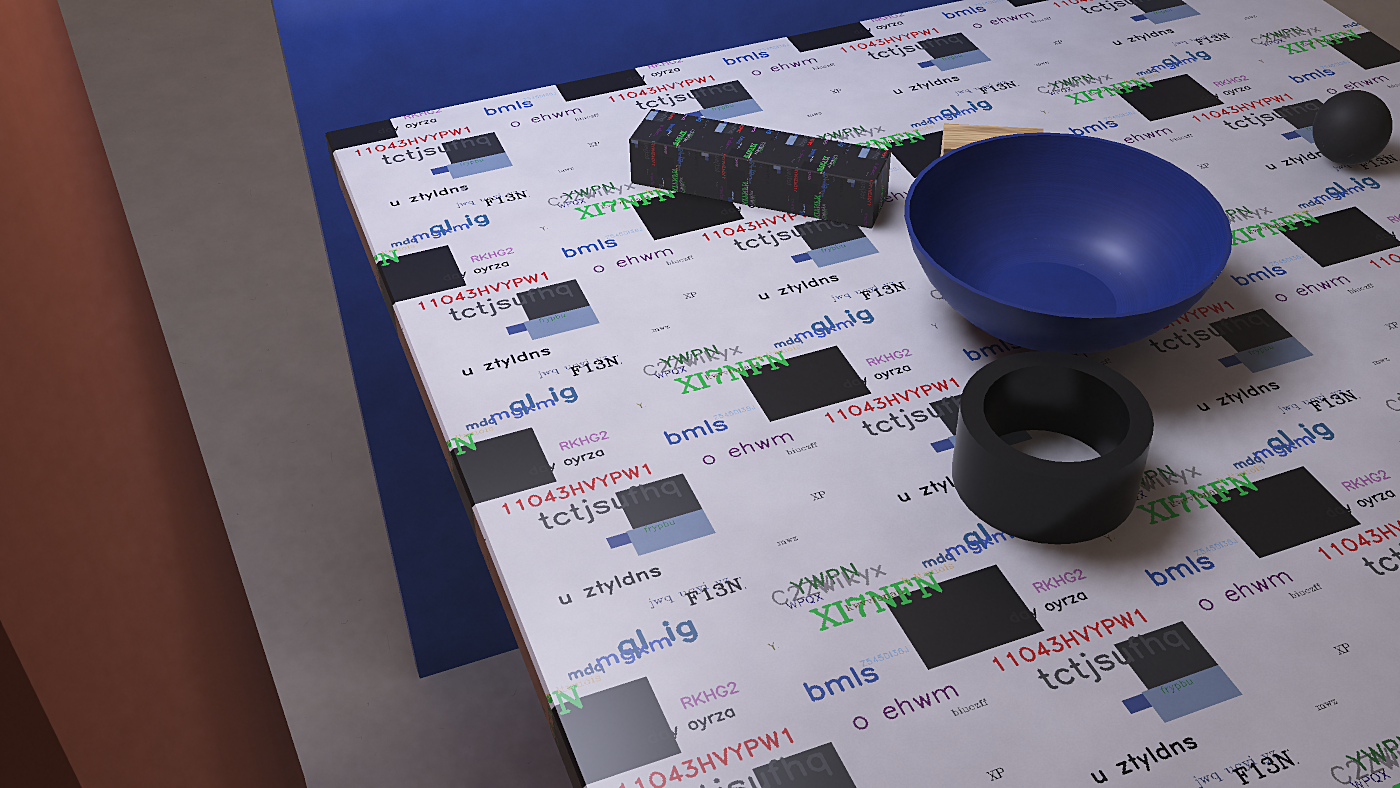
Prompt: From the camera's point of view, which is nearer: the roll of tape located at (1042, 485) or the ball located at (1352, 127)? Reply in plain English.
Response: Measured from the camera, the closer of the roll of tape located at (1042, 485) and the ball located at (1352, 127) is the roll of tape.

Prompt: Let's figure out how wide the box located at (760, 167) is. Reply in plain English.
Response: Edge to edge, the box located at (760, 167) spans 5.2 centimetres.

Prompt: Would you mind estimating how wide the roll of tape located at (1042, 485) is? Reply in plain English.
Response: Measured across, the roll of tape located at (1042, 485) comes to 9.6 centimetres.

Prompt: I'd like the real length of the box located at (760, 167), please. Reply in plain English.
Response: The true length of the box located at (760, 167), not its pixel size, is 17.7 centimetres.

